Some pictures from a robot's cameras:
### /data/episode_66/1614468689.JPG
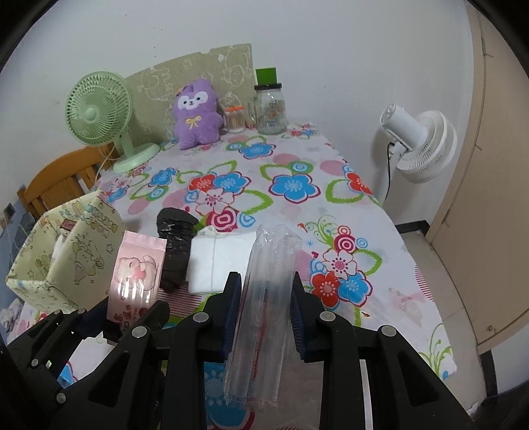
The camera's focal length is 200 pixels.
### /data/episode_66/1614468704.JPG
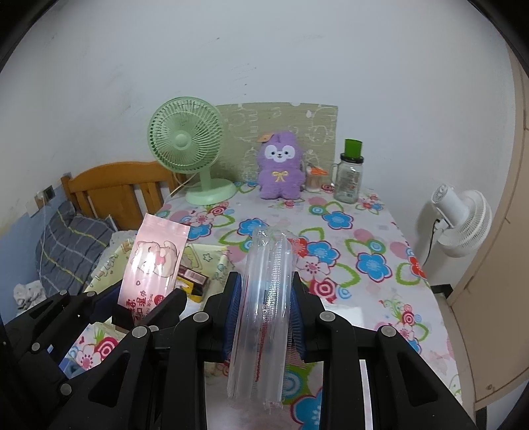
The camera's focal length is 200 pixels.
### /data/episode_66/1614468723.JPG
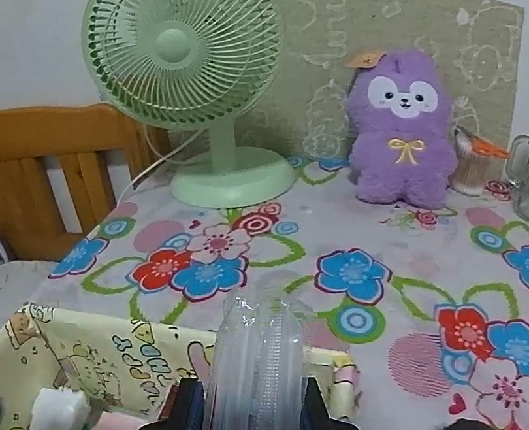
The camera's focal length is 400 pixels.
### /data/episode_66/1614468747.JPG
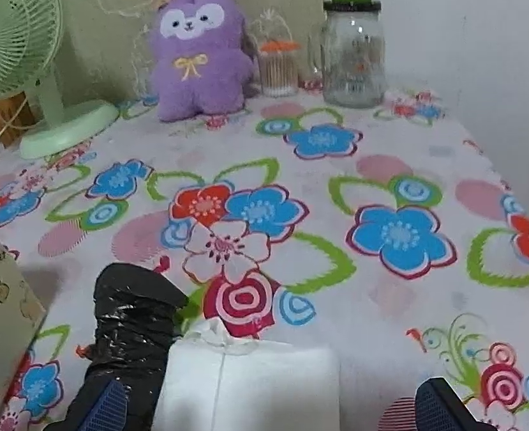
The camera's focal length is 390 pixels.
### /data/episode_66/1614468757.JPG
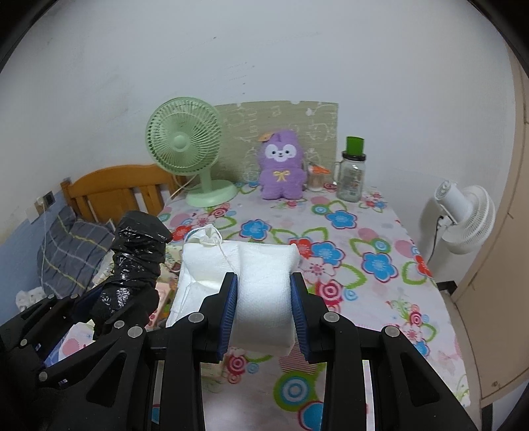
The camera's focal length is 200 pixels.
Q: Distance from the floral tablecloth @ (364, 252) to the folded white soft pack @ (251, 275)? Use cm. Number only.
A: 34.7
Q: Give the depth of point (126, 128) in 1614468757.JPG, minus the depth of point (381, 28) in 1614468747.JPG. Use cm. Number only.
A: 19.1
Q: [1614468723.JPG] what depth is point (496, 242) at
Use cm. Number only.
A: 41.9
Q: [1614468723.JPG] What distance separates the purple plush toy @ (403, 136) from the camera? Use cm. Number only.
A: 46.8
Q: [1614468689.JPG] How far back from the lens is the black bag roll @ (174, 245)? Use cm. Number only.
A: 22.2
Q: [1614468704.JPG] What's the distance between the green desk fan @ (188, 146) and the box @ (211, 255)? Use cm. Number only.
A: 31.6
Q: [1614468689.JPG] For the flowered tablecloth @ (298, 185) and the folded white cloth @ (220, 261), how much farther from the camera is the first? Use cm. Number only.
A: 11.9
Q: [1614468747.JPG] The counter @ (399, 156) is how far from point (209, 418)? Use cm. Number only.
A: 31.0
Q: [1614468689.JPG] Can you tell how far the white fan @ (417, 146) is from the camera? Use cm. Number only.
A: 48.5
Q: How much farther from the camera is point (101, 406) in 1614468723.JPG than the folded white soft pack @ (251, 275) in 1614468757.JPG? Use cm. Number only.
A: 11.4
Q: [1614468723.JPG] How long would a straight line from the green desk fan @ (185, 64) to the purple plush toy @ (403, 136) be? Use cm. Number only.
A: 26.6
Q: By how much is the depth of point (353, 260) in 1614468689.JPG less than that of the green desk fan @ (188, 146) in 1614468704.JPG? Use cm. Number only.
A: 24.7
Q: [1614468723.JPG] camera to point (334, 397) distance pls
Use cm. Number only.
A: 15.4
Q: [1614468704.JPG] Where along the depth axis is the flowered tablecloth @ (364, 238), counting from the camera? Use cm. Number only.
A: 43.7
